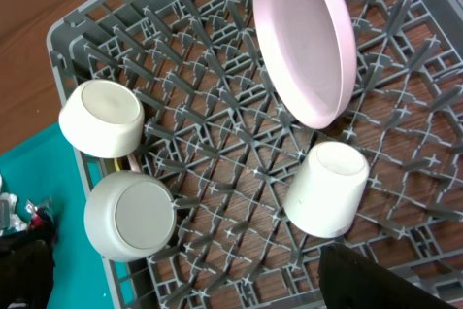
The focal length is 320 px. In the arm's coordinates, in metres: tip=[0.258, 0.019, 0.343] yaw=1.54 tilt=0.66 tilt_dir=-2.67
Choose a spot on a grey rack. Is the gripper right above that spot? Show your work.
Grey rack: pixel (193, 8)
Spot straight below the gripper: (276, 205)
Error right in the image ≈ -0.102 m
Error up in the image ≈ 0.273 m
Image right, in the arm's axes = (cos(yaw), sin(yaw)) = (cos(1.54), sin(1.54)) = (0.031, 1.000)
Image up, in the arm's axes = (-sin(yaw), cos(yaw)) = (-1.000, 0.031)
Move = error right × image right + error up × image up = -0.102 × (0.031, 1.000) + 0.273 × (-1.000, 0.031) = (-0.276, -0.094) m
Goal = tip + move = (0.258, 0.019) + (-0.276, -0.094) = (-0.018, -0.075) m
Distance to move = √((-0.276)² + (-0.094)²) = 0.292 m
Lined up (within 0.02 m)? 0.292 ≥ 0.02, so no
